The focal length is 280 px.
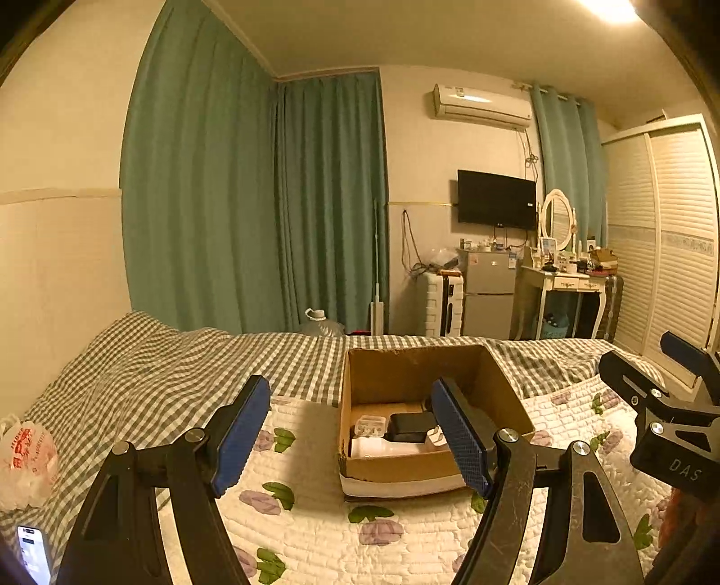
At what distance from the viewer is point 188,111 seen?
92.2cm

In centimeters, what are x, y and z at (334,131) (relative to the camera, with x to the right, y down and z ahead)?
(-11.9, -149.6, 200.0)

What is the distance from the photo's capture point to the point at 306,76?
1841mm

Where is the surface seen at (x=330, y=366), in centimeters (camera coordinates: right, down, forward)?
(-3.6, 11.4, 53.6)

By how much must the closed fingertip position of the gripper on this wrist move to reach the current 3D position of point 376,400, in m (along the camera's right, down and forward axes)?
(0.045, 0.114, 0.302)

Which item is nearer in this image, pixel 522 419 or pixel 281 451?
pixel 522 419

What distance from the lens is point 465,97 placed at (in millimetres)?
1593

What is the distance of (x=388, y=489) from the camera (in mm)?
252

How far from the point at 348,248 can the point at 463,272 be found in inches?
36.99

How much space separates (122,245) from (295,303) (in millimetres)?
1757

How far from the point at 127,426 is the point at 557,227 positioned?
2.76 meters

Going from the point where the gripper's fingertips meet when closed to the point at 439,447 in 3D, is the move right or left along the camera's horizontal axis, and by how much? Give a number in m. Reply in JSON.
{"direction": "right", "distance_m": 0.112}

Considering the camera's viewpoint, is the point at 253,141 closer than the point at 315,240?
Yes

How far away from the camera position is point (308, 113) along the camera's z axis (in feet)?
6.45

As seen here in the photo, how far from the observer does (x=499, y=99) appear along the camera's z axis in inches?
61.03

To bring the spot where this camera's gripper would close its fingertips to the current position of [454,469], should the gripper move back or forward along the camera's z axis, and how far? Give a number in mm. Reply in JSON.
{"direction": "forward", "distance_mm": 109}

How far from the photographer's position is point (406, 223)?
6.929ft

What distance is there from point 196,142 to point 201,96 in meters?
0.29

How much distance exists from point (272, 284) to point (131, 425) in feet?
6.39

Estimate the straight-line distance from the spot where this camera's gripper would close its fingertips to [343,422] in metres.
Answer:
0.16

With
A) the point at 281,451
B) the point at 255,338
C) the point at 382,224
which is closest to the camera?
the point at 281,451

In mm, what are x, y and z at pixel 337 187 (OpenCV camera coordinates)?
(-94, -992, 2127)

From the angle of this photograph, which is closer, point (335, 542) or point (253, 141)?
point (335, 542)

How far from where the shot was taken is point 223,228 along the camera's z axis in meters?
1.40

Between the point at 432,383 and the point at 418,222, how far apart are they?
6.231 feet

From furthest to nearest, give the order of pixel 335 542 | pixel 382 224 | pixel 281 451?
pixel 382 224, pixel 281 451, pixel 335 542

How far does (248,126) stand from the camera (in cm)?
152.1
